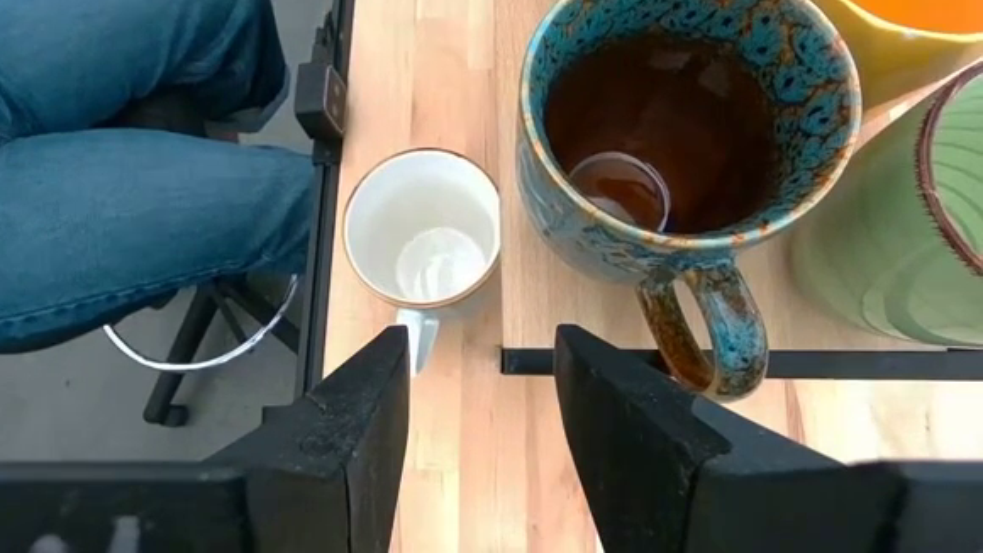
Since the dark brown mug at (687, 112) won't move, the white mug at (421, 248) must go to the right in the image to meet it.
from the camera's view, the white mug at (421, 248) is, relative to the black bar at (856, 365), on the left.
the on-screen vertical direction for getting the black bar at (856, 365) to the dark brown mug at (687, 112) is up
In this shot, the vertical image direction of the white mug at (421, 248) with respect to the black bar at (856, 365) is up.
